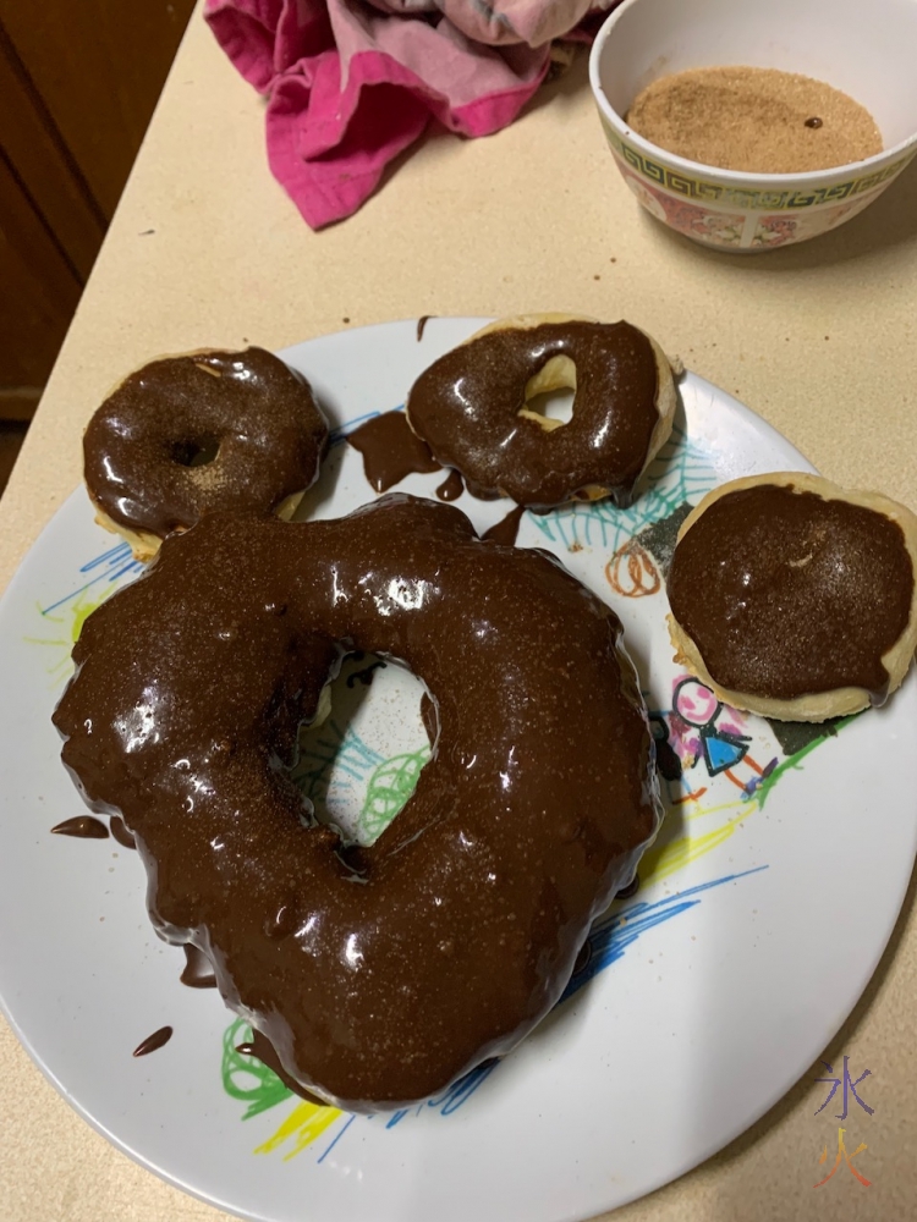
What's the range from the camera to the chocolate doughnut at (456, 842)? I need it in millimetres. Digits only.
321
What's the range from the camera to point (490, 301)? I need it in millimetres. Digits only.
450
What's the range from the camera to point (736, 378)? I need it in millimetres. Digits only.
421
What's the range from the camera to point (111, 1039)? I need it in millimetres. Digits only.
345
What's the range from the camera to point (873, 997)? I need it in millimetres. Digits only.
341
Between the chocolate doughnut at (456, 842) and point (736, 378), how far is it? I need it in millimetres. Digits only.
196
